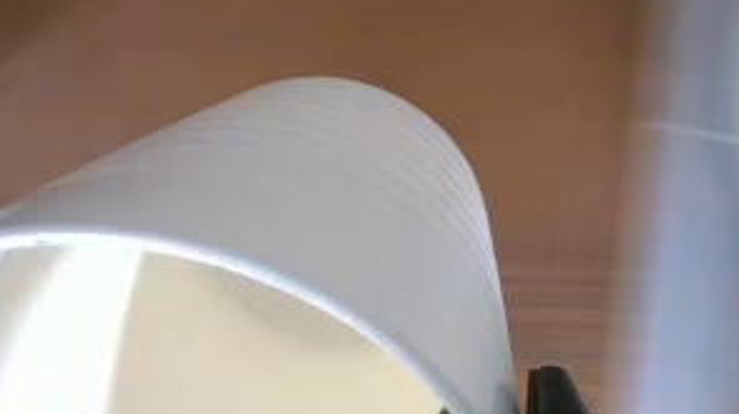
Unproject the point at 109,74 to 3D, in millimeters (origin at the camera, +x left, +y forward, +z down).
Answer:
(93, 318, -50)

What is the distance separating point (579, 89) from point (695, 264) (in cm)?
8.0

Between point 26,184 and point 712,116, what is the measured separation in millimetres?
255

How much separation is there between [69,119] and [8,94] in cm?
2.4

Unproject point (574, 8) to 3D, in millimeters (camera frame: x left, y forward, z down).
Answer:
(-75, 287, -73)

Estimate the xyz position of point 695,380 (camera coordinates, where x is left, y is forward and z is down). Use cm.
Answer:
(-12.4, 30.2, 6.7)

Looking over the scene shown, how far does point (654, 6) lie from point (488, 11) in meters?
0.061

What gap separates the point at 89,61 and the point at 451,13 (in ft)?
0.439

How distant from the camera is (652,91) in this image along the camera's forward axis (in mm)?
287

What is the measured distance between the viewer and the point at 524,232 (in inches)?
11.93

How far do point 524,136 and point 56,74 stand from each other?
0.173 metres

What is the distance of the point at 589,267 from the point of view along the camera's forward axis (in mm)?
301

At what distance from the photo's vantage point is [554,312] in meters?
0.306

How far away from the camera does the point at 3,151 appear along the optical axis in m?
0.329

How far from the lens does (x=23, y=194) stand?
0.329m

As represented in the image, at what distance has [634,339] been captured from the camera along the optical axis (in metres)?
0.303

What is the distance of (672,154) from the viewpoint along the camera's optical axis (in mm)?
289

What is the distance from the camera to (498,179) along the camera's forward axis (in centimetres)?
30.1
